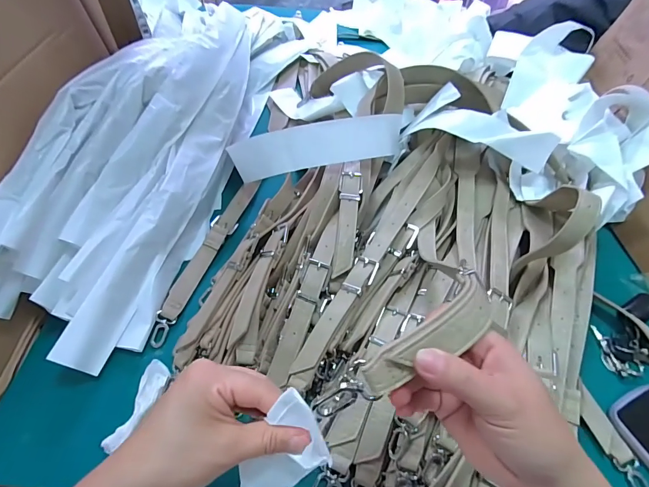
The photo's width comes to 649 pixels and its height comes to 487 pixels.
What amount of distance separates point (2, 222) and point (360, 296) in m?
0.404

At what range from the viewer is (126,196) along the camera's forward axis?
47.2 cm

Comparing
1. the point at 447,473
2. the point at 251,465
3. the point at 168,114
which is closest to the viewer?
the point at 251,465

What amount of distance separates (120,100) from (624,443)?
28.84 inches

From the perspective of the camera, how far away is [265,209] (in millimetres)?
496

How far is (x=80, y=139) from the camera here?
1.468ft

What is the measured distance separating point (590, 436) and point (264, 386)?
0.380 meters

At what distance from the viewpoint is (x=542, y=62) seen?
0.681 meters

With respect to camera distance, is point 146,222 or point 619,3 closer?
point 146,222

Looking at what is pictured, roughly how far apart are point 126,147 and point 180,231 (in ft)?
0.428

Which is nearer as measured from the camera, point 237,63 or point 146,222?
point 146,222

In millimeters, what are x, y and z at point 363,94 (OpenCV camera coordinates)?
(70, -266, 646)

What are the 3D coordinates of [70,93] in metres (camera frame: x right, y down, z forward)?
(-0.317, -0.187, 0.449)

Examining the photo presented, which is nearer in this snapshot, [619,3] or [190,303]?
[190,303]

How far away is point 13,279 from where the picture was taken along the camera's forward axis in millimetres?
409

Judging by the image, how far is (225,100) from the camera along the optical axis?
1.980ft

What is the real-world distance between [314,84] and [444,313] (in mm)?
631

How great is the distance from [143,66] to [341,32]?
623 millimetres

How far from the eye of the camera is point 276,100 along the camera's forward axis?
76.8cm

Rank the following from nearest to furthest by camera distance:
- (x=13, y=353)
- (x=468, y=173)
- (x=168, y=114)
(x=13, y=353), (x=168, y=114), (x=468, y=173)

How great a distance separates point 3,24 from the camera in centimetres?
43.4

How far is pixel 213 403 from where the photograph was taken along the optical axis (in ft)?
0.716

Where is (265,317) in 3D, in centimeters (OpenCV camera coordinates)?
(-7.1, 8.9, 43.2)
